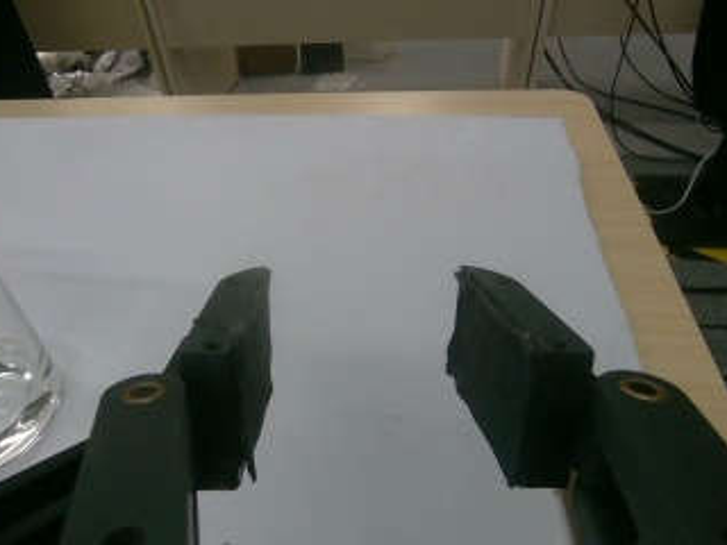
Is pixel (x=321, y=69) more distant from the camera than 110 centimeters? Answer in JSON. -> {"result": true}
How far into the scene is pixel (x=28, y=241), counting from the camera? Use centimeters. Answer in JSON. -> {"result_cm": 28.3}
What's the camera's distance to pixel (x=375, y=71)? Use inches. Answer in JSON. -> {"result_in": 88.0}
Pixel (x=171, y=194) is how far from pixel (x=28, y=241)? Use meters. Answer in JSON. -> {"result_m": 0.090}
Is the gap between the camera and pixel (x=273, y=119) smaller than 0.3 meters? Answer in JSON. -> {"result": false}
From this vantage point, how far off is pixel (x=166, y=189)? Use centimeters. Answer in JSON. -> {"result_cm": 31.7}
